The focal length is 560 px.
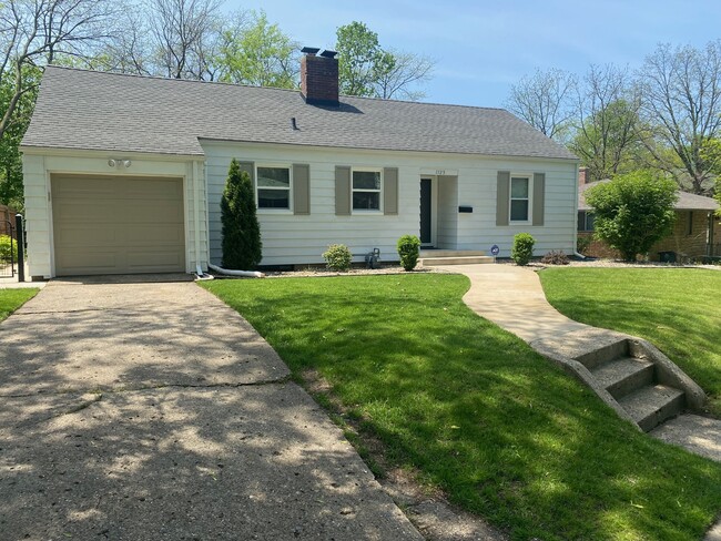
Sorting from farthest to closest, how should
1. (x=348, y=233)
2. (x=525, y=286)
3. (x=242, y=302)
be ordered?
1. (x=348, y=233)
2. (x=525, y=286)
3. (x=242, y=302)

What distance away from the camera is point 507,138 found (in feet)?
56.8

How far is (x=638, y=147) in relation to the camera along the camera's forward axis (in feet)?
126

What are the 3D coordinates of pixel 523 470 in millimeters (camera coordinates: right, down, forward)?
(988, 1217, 3377)

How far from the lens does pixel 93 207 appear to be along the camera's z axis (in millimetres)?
11477

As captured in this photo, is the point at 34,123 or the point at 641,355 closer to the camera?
the point at 641,355

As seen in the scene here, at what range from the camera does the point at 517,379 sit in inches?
183

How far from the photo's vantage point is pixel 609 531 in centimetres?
292

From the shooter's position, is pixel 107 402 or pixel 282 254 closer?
pixel 107 402

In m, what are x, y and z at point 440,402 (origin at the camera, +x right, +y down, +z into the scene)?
(0.61, 1.00, 4.18)

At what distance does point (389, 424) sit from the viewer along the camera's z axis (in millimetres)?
3908

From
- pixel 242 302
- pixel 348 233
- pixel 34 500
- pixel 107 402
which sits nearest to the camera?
pixel 34 500

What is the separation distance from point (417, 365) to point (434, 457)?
4.58 ft

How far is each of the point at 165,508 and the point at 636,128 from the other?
40.6 meters

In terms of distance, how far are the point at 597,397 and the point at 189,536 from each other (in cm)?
346

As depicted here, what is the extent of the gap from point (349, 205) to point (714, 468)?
11.3 metres

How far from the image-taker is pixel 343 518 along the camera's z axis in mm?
2783

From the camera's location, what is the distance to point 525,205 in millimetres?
16781

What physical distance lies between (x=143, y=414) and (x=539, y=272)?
1030 centimetres

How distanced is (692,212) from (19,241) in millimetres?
24277

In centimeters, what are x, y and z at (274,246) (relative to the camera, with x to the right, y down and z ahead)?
(-214, -59, 1382)

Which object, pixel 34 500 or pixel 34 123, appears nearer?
pixel 34 500

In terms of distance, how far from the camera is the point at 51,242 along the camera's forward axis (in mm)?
10992
